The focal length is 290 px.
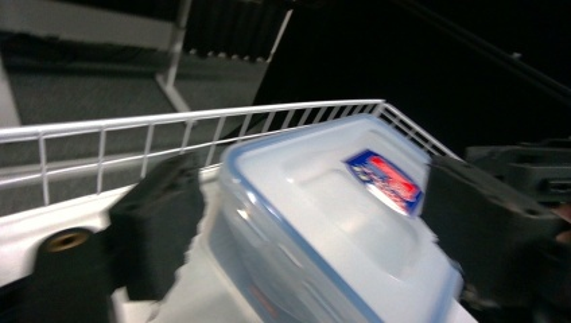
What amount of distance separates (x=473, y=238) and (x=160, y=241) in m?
0.079

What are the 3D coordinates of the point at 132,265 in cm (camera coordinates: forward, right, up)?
(6.8, -3.6, -2.4)

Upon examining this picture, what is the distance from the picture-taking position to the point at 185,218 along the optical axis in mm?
83

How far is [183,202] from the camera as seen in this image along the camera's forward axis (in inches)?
3.19

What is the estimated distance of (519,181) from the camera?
0.621 ft

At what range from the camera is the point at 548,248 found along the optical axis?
6.4 cm

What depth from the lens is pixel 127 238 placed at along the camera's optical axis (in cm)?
6.6

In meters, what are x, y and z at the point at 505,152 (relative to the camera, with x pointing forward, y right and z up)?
(0.233, 0.177, 0.007)

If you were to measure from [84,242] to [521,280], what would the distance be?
0.098 metres

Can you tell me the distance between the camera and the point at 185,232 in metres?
0.083

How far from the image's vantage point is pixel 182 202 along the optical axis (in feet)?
0.264

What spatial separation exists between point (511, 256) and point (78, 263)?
0.092m

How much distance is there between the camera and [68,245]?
0.062 metres

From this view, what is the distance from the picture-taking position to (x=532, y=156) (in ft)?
0.760

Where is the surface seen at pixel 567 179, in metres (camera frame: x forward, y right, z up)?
(0.186, 0.180, -0.011)

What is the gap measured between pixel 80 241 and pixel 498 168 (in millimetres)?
278
